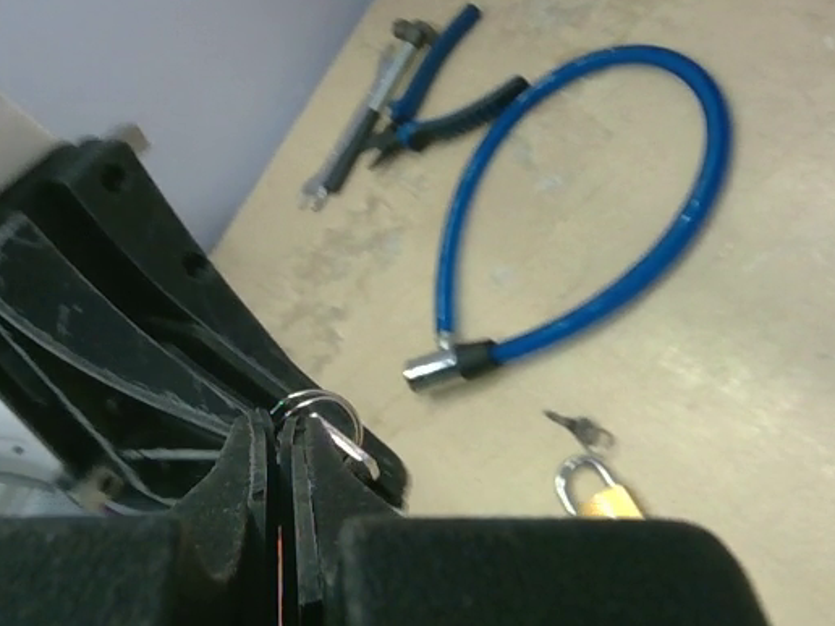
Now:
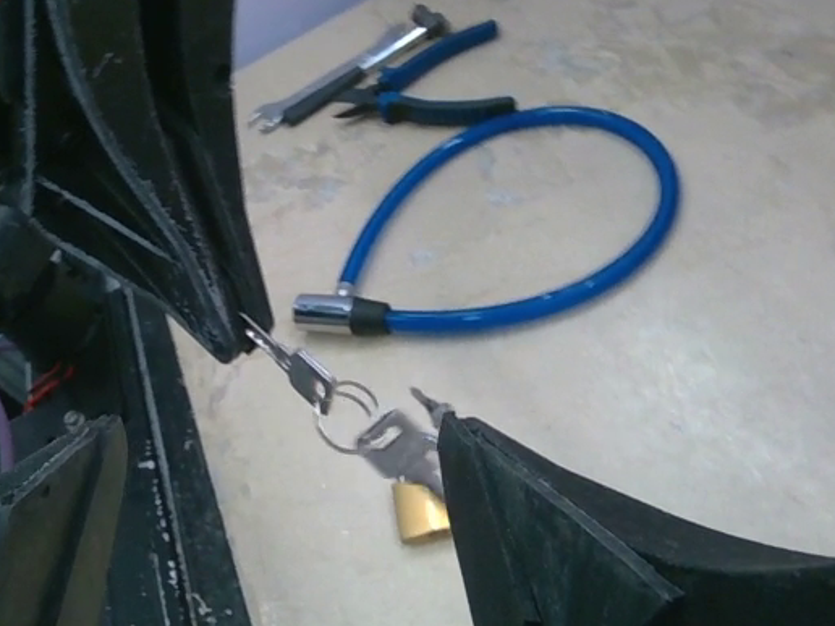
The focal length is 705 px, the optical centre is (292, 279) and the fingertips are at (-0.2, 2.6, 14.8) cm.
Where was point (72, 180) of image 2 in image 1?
[145, 438]
